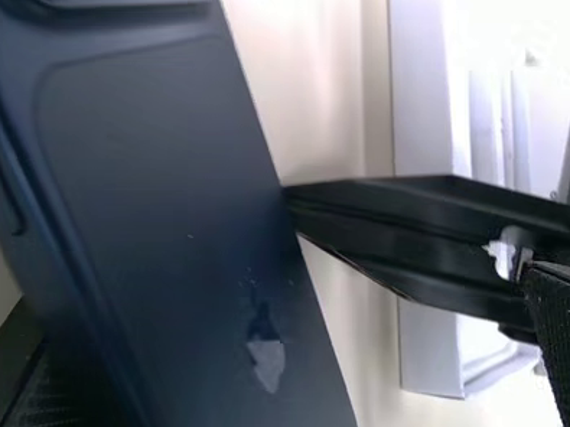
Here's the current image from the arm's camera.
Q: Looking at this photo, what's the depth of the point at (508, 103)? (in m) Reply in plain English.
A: The point at (508, 103) is at a depth of 0.268 m.
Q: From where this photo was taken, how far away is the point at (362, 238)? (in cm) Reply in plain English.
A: The estimated depth of the point at (362, 238) from the camera is 13.3 cm.
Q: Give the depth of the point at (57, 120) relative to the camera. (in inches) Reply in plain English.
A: The point at (57, 120) appears at a camera distance of 2.4 in.
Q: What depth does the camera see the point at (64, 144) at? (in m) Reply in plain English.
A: The point at (64, 144) is at a depth of 0.062 m.
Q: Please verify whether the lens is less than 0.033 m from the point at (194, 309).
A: No.
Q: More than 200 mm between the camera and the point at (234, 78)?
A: No.
